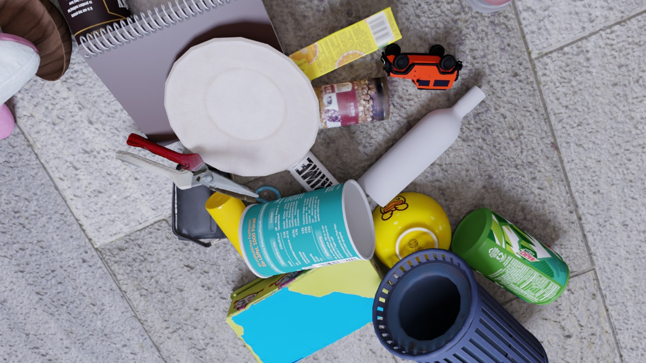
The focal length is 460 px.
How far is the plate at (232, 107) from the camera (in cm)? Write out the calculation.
Opposite edges: (164, 107), (318, 107)
Physical span ≈ 19.0 cm
Span in pixels = 318 − 164 = 154 px
Distance = focal length × physical span / span in pixels = 460 × 19.0 / 154 = 56.8 cm
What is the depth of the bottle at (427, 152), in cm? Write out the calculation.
Opposite edges: (368, 195), (482, 90)
Physical span ≈ 20.7 cm
Span in pixels = √((482 − 368)² + (195 − 90)²) = 155 px
Distance = focal length × physical span / span in pixels = 460 × 20.7 / 155 = 61.4 cm
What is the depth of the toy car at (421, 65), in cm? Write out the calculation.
Opposite edges: (383, 65), (462, 67)
Physical span ≈ 10.1 cm
Span in pixels = √((462 − 383)² + (67 − 65)²) = 79 px
Distance = focal length × physical span / span in pixels = 460 × 10.1 / 79 = 58.8 cm
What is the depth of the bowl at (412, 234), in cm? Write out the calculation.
Opposite edges: (374, 230), (451, 230)
Physical span ≈ 10.7 cm
Span in pixels = 451 − 374 = 77 px
Distance = focal length × physical span / span in pixels = 460 × 10.7 / 77 = 63.9 cm
